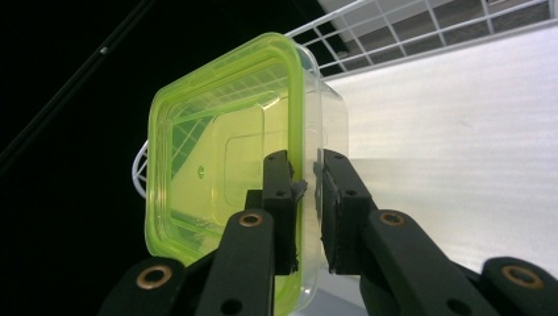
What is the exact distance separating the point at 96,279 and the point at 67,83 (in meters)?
0.705

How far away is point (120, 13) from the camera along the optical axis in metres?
1.054

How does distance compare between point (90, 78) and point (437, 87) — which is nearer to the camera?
point (437, 87)

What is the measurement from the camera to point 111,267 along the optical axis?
1.067m

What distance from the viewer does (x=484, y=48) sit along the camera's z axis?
0.525ft

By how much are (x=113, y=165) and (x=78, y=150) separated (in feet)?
0.402

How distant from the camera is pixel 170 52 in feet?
3.857

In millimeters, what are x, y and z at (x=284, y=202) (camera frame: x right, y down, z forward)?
(2, 12, 80)

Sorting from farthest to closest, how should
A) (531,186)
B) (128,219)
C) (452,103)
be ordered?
1. (128,219)
2. (452,103)
3. (531,186)

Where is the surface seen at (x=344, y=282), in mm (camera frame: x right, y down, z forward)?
(77, 147, 336)

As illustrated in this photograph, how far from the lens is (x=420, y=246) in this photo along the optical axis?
61 millimetres

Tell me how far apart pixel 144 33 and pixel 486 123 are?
4.084 feet

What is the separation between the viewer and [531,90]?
0.428 ft

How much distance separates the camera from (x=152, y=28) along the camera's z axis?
1122 millimetres

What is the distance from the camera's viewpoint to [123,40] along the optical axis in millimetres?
1062

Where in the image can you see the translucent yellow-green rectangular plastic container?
(224,191)

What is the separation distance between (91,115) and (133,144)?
0.562 feet

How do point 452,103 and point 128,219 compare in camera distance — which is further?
point 128,219
